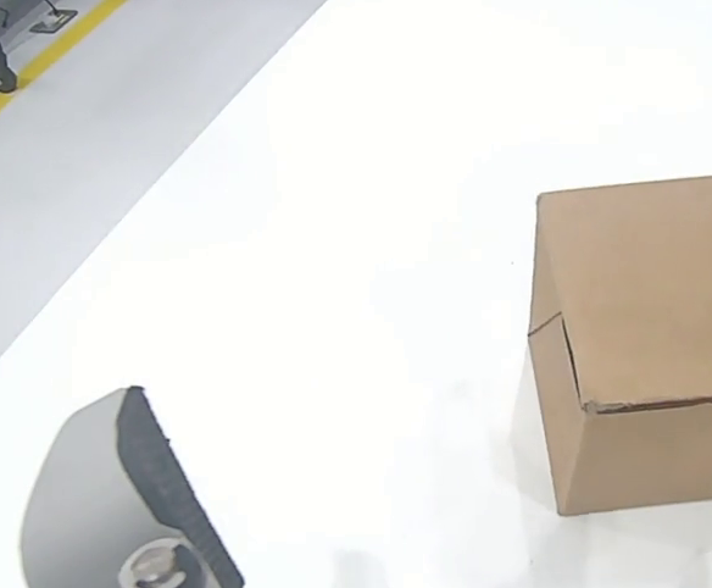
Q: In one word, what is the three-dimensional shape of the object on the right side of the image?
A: Cuboid
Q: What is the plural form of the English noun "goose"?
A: Geese
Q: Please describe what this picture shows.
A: The picture shows a closed cardboard box on a white surface, with part of a gripper at the lower left and a floor visible at the upper left.
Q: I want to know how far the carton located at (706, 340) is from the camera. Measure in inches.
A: 5.6 inches
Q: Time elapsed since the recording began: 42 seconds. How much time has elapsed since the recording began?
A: The time elapsed since the recording began is 42 seconds.
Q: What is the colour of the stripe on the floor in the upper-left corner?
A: The stripe on the floor is yellow.
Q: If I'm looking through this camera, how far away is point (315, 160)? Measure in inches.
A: 13.8 inches
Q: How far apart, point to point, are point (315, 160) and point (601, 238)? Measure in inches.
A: 8.3 inches
